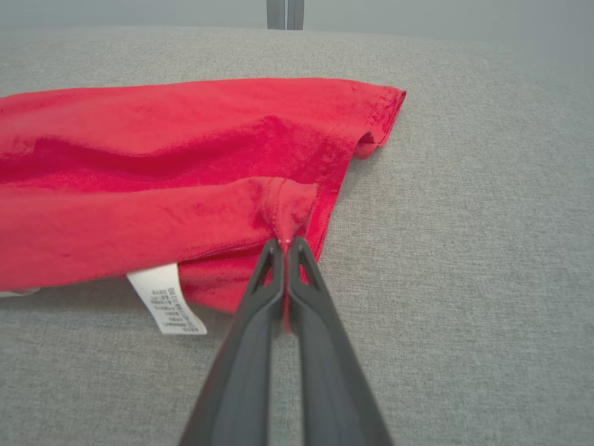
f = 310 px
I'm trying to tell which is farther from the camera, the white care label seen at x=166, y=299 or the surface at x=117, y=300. surface at x=117, y=300
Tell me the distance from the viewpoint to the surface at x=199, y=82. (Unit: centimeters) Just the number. 23.7
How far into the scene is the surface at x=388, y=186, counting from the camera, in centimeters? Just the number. 21.5
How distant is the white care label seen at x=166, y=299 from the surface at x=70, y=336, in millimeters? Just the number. 80
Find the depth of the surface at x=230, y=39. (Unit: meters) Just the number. 0.331
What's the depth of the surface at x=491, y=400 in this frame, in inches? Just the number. 6.1
